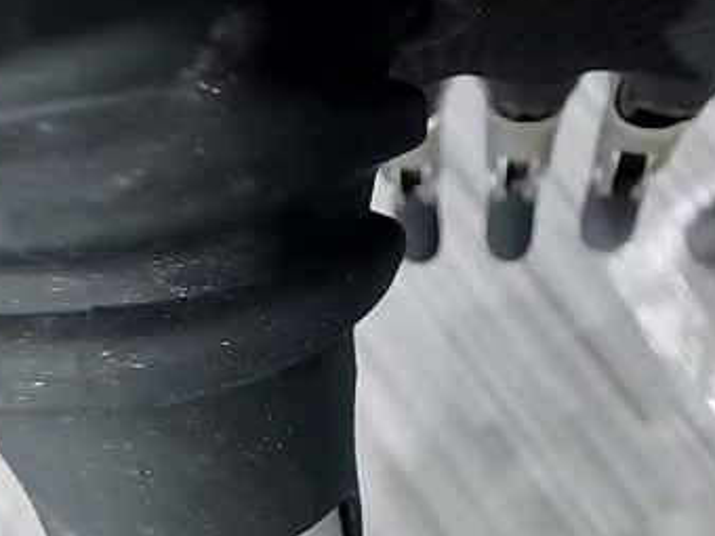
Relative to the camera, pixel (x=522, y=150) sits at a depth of 15.0 cm.
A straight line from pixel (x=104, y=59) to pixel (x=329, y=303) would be 2.8 cm long.
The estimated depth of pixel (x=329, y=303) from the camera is 6.6 cm.
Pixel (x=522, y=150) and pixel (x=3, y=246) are 11.9 cm apart.
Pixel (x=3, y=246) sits 5.5 cm from the camera.
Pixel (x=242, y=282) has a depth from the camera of 6.2 cm.
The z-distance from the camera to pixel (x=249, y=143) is 5.7 cm.
